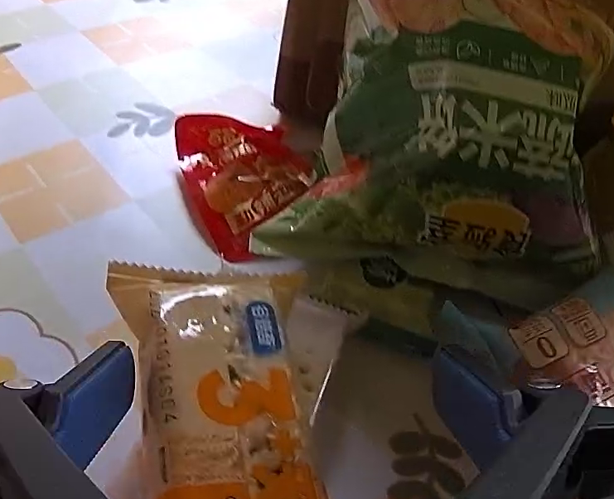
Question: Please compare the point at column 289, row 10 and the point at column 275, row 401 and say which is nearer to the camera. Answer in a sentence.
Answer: The nearer one is the point at column 275, row 401.

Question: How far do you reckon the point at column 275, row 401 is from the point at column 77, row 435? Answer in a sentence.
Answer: They're about 2.4 inches apart.

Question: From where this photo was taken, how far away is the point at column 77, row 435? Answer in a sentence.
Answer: That's 4.3 inches.

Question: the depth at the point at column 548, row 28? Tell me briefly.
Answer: Estimated at 8.3 inches.

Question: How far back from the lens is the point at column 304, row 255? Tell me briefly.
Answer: Roughly 9.5 inches from the viewpoint.

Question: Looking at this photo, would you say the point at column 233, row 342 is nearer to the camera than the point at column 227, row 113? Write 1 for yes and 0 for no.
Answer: 1

